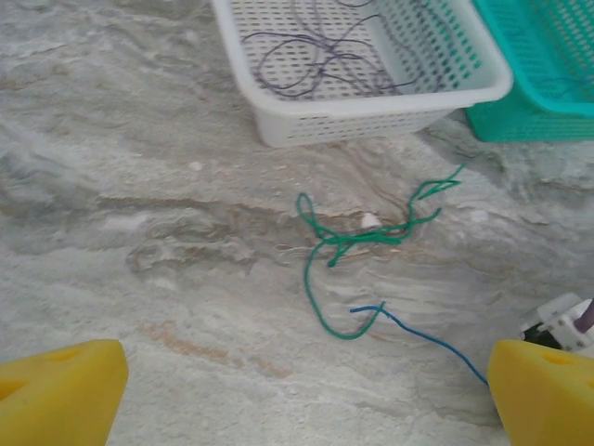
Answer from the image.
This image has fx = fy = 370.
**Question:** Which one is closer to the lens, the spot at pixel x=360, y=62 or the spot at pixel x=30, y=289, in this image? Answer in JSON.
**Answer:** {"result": "spot at pixel x=30, y=289"}

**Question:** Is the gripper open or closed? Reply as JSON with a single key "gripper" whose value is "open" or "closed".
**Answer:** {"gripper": "open"}

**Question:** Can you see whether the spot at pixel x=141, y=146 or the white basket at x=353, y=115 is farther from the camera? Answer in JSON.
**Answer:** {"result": "spot at pixel x=141, y=146"}

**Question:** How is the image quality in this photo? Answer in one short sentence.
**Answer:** The photo is slightly soft and grainy, but the main items are still clear.

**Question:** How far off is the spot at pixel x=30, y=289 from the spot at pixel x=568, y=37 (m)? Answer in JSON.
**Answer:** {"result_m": 0.725}

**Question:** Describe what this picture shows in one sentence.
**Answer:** Between two yellow gripper fingers, a tangled green string and a blue strand lie on a marbled grey surface, with a white basket holding purple-grey strands and a teal basket at the top.

